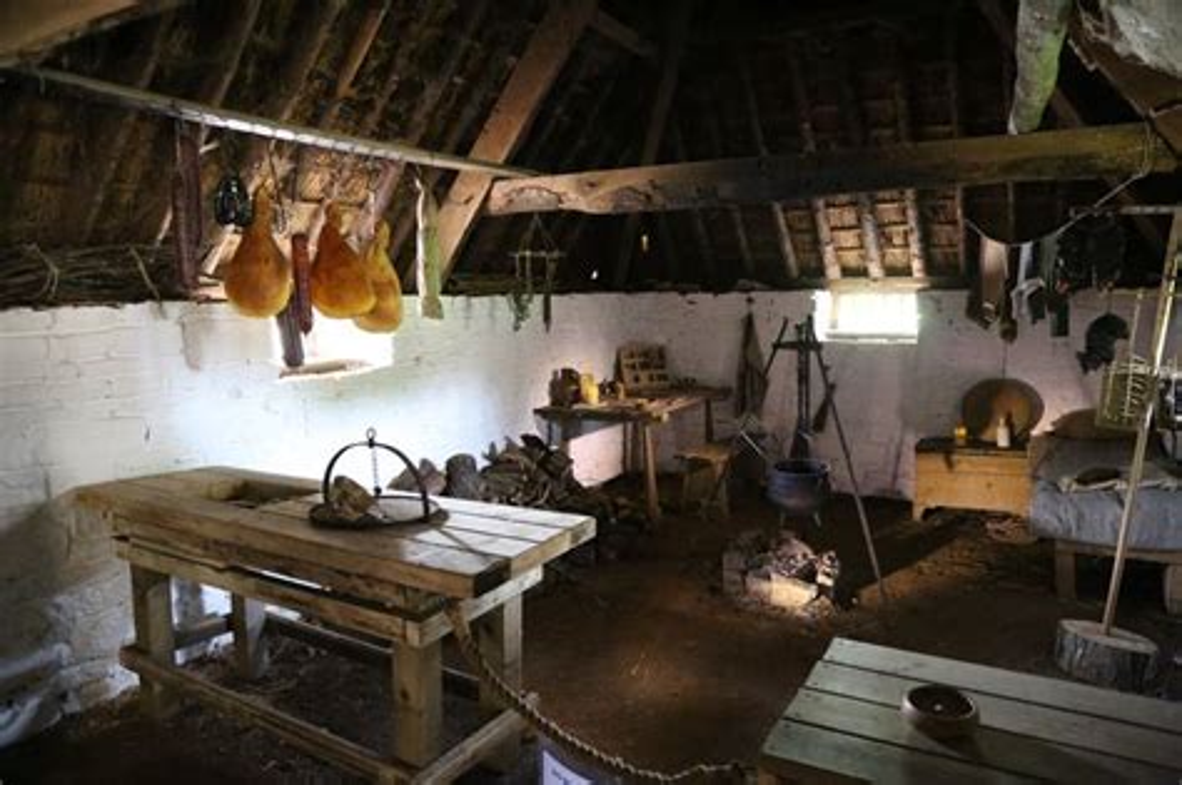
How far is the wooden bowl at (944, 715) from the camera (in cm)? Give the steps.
Edges: (902, 711), (978, 711)
Actual size ≈ 18.9 cm
Size in pixels = 978 - 902 = 76 px
Focal length ≈ 800 px
Depth = focal length × actual size / size in pixels = 800 × 18.9 / 76 = 198.9 cm
